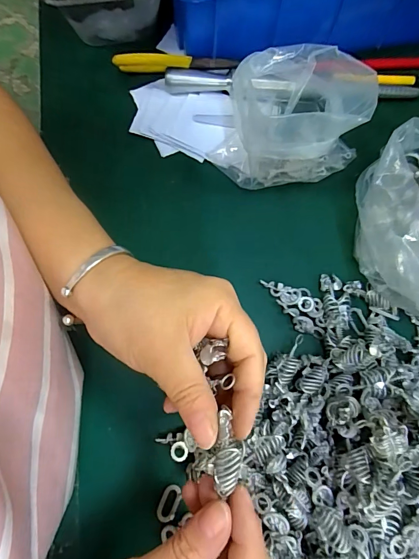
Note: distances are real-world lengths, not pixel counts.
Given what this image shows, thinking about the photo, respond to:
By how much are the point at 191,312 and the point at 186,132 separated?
0.682 ft

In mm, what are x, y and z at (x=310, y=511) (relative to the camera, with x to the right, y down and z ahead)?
(67, 153, 238)

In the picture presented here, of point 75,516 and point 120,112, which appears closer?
point 75,516

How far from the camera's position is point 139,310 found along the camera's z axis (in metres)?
0.183

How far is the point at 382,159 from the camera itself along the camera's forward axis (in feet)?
0.926

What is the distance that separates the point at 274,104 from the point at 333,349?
203mm

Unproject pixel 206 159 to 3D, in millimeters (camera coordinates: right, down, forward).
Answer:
(-3, -109, 333)

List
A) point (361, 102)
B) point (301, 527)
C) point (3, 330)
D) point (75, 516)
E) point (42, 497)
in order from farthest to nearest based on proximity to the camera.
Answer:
point (361, 102) → point (75, 516) → point (301, 527) → point (42, 497) → point (3, 330)

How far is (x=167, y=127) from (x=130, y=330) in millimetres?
223

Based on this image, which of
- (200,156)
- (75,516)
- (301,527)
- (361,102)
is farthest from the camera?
(200,156)

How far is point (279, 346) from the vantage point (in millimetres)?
298

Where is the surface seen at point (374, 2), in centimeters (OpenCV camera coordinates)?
(13.9, -23.3, 30.8)

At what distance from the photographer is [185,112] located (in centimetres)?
33.7

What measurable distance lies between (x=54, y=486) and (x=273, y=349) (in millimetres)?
179

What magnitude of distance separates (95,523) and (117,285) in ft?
0.625

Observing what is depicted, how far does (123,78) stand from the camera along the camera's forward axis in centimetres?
35.3

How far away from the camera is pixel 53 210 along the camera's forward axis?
8.33 inches

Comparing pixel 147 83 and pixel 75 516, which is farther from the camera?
pixel 147 83

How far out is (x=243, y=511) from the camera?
0.173m

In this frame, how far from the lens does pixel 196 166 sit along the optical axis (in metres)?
0.335

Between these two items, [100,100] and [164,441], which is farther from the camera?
[100,100]

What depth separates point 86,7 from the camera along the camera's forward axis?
0.312m
